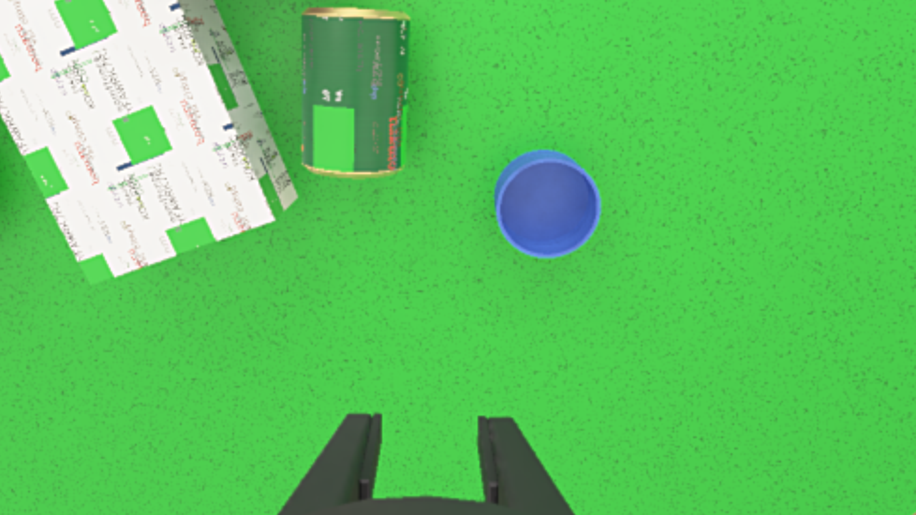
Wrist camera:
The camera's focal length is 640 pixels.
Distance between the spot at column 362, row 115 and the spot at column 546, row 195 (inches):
6
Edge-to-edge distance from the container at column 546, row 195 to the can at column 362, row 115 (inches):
3
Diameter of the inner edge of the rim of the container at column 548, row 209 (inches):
3
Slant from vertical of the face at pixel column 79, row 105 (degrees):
90
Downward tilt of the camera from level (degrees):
70
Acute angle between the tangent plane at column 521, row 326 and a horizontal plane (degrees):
0
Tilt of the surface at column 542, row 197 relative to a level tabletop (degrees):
0
